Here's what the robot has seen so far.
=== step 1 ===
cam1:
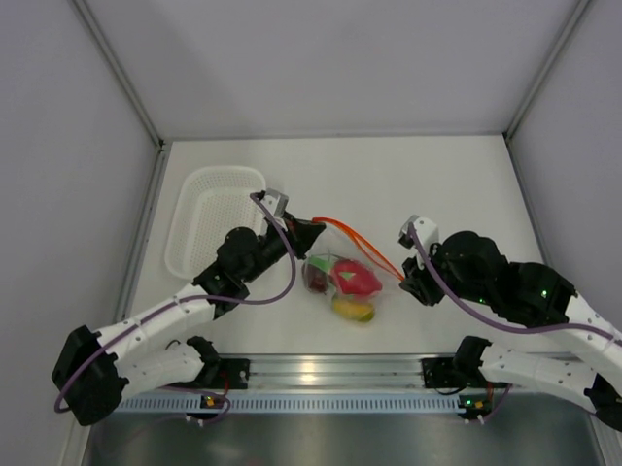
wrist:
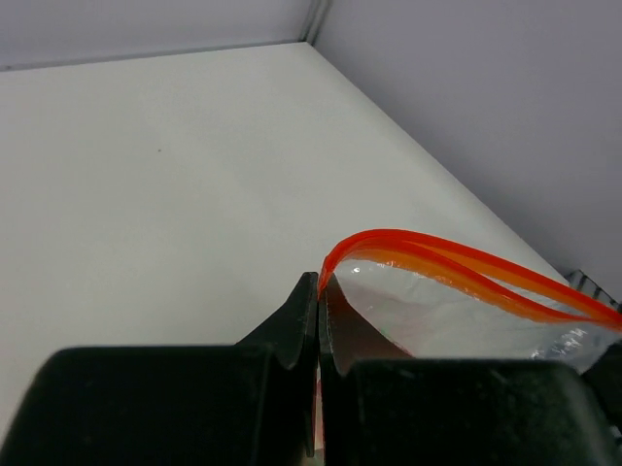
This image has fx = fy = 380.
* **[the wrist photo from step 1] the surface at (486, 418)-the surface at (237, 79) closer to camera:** The surface at (486, 418)
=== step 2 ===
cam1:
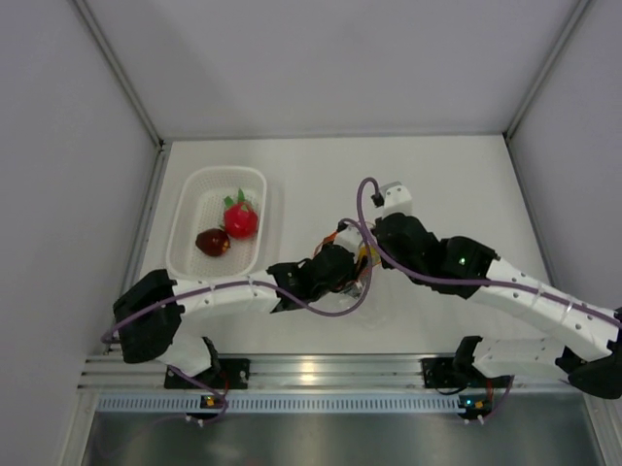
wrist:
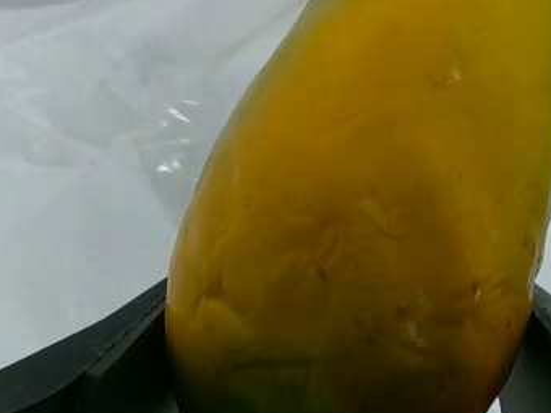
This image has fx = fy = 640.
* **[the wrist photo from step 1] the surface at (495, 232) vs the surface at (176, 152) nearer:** The surface at (176, 152)
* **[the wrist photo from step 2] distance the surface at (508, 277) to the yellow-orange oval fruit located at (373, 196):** 25 millimeters
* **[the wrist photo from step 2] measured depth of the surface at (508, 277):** 94 millimeters
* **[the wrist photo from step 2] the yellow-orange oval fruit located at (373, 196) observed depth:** 90 millimeters
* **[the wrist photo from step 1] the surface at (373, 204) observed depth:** 576 millimeters
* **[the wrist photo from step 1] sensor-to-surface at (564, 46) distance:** 557 millimeters
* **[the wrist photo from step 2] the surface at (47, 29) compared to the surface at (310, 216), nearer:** The surface at (310, 216)
